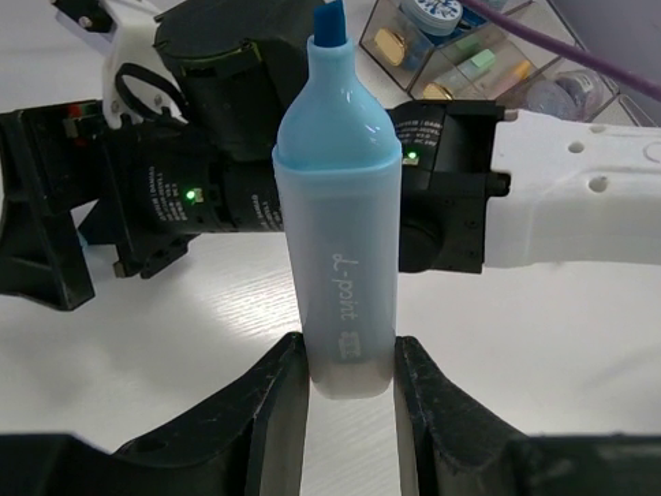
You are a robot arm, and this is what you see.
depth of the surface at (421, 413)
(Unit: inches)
3.4 in.
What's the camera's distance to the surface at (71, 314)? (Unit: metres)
0.369 m.
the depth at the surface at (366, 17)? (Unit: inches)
24.9 in.
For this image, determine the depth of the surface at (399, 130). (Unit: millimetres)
261 mm.
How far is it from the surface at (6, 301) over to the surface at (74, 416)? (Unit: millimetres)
89 mm.
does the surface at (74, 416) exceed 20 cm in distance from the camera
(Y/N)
Y.
